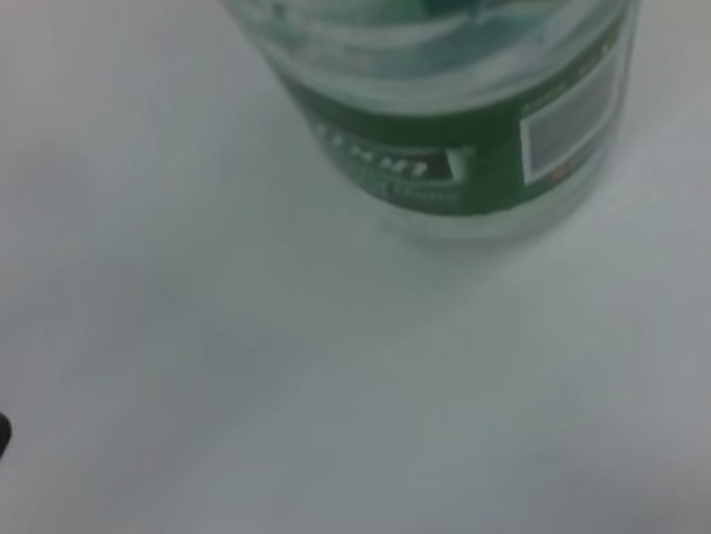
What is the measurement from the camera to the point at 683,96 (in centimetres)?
21.4

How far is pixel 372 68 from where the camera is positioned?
125mm

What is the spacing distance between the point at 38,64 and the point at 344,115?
12.0 cm

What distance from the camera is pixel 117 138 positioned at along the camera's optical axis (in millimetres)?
233

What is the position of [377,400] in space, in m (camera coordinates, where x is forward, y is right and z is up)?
(0.210, 0.004, -0.026)

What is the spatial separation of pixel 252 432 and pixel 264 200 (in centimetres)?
4.8

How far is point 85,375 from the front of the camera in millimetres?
222

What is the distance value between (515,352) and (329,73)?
0.096 metres

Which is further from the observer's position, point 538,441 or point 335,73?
point 538,441

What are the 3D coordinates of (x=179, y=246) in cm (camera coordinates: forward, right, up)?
(22.5, -3.7, 0.4)

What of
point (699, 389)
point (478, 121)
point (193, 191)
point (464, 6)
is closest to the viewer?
point (464, 6)

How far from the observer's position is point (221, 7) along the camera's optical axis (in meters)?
0.236

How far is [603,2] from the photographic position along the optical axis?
13.0 centimetres

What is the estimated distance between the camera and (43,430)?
221 mm

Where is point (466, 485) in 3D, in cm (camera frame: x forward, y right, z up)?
(20.4, 2.1, -4.2)

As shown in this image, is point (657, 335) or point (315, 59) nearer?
point (315, 59)

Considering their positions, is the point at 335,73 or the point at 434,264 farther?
the point at 434,264

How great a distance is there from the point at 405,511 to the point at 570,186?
6.9 cm

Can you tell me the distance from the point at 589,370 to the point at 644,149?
0.046 meters

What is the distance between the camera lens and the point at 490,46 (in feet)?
0.407

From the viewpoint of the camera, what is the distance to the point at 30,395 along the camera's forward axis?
223mm

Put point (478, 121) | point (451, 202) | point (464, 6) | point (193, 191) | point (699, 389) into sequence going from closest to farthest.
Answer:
point (464, 6), point (478, 121), point (451, 202), point (699, 389), point (193, 191)

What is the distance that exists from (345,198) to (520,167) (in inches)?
2.49
